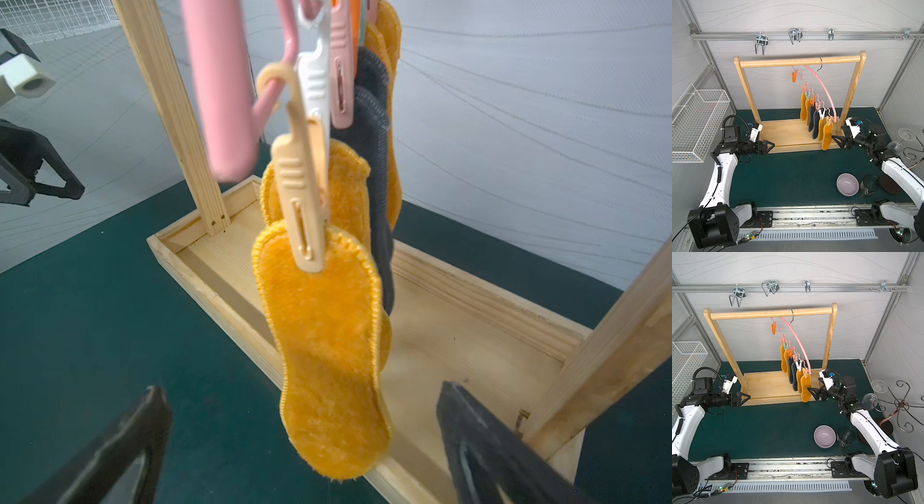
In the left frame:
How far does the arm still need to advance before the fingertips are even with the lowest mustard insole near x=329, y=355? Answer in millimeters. About 32 mm
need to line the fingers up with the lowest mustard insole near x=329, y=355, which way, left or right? Right
